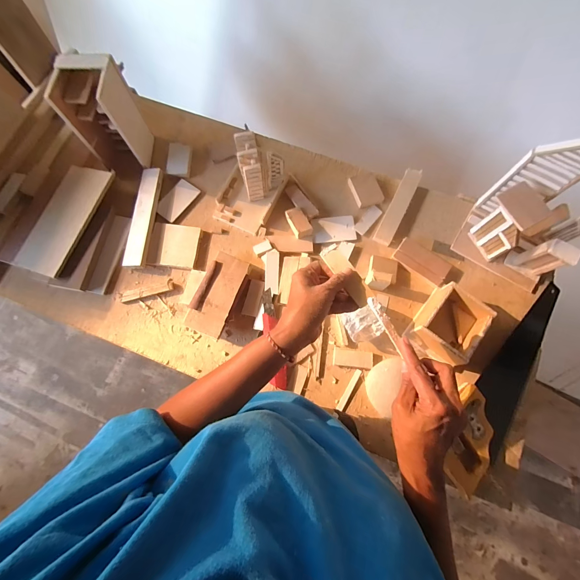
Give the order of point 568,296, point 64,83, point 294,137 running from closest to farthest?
point 64,83
point 294,137
point 568,296

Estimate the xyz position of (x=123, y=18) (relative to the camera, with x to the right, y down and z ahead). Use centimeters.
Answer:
(-54.7, -88.9, 93.9)

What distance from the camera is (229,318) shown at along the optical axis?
1.723ft

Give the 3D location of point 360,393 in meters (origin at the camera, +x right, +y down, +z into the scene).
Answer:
(0.125, 0.183, 0.504)

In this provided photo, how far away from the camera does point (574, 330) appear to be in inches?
49.13

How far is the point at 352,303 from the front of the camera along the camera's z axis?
35.3cm

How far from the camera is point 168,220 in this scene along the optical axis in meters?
0.589

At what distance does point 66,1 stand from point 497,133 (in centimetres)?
138.1

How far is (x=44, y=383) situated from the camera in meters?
1.286

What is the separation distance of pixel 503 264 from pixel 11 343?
191.1cm

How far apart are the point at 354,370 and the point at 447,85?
2.841 feet

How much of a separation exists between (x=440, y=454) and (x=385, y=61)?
1.004 meters

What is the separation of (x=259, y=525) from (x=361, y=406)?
0.343 meters

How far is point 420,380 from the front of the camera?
29.7 cm

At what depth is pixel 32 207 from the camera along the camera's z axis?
1.881ft

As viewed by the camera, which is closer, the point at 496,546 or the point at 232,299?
the point at 232,299

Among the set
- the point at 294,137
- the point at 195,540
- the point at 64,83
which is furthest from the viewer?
the point at 294,137

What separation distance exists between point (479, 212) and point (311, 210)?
342 mm

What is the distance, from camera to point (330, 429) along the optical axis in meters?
0.347

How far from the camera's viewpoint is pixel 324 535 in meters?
0.207

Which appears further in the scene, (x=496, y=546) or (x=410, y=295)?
(x=496, y=546)

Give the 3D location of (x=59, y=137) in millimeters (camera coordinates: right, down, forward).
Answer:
(-504, -334, 622)
